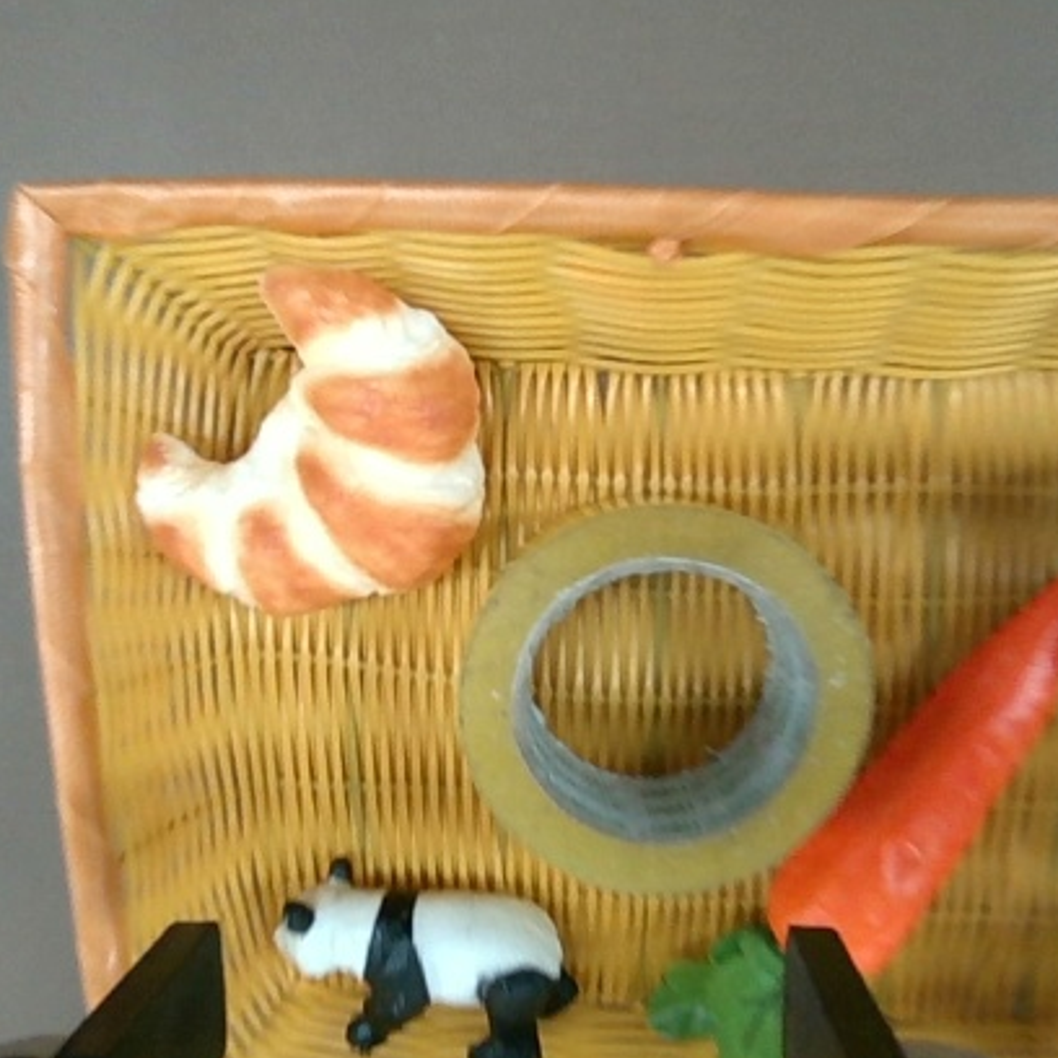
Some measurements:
To reach the basket @ [882, 377], which way would the tape @ [704, 825] need to slide across the image, right or left? Answer: Right.
Would a finger opening of 270 mm be wide enough for the tape @ [704, 825]? Answer: Yep.
Tell me whether the tape @ [704, 825] needs to go down or up in the image to reach the basket @ [882, 377]. Answer: Up.
